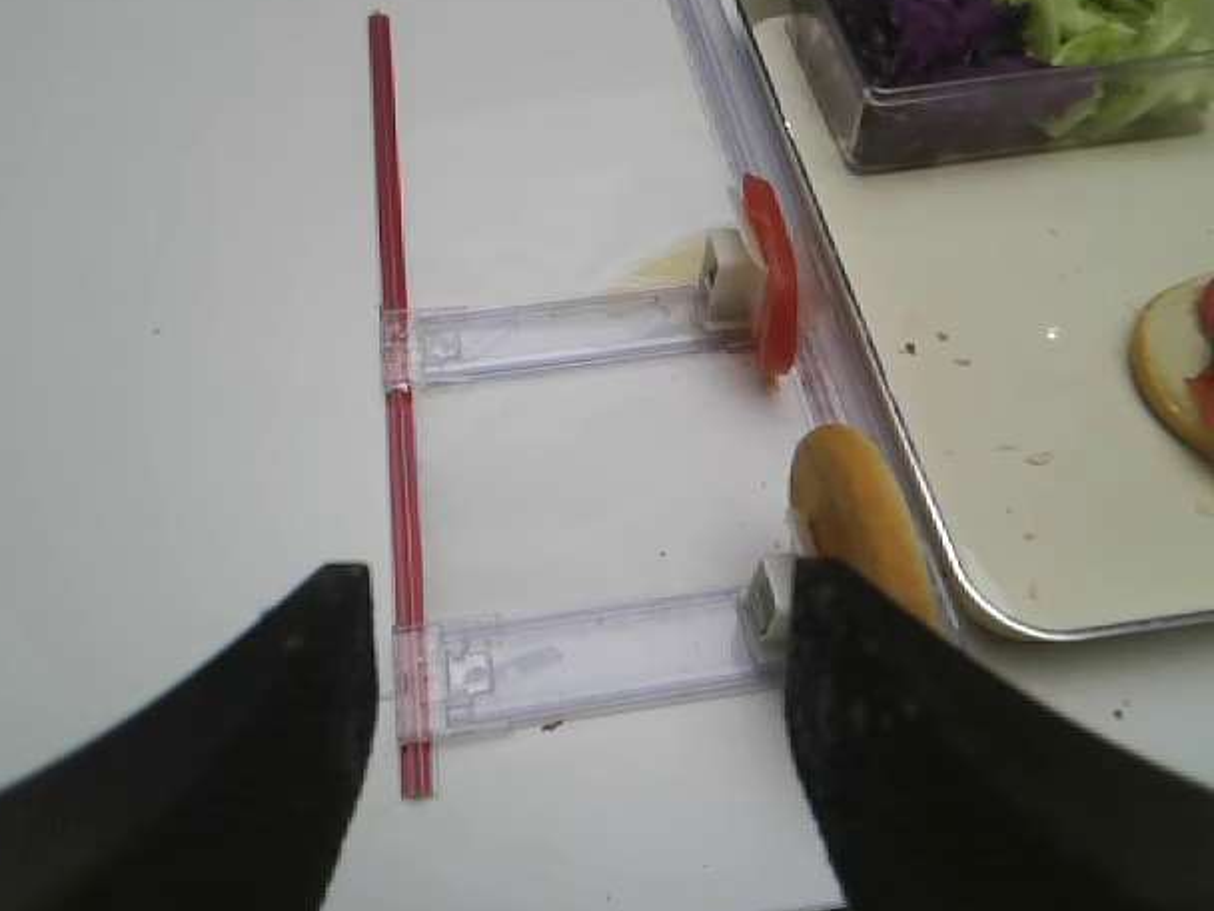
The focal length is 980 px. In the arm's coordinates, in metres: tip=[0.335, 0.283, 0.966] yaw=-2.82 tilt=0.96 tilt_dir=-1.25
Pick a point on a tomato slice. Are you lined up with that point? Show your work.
Tomato slice: at (771, 298)
Where the gripper would land if lowered straight down: (578, 883)
Gap right in the picture ≈ 0.073 m
Gap up in the picture ≈ 0.185 m
Picture right, in the arm's axes = (cos(yaw), sin(yaw)) = (cos(-2.82), sin(-2.82)) = (-0.949, -0.316)
Picture up, in the arm's axes = (-sin(yaw), cos(yaw)) = (0.316, -0.949)
Move = gap right * picture right + gap up * picture up = 0.073 * (-0.949, -0.316) + 0.185 * (0.316, -0.949) = (-0.011, -0.199) m
Goal = tip + move = (0.335, 0.283) + (-0.011, -0.199) = (0.324, 0.084) m
Length of the move = sqrt((-0.011)^2 + (-0.199)^2) = 0.199 m
Lined up (within 0.02 m)? 0.199 >= 0.02, so no
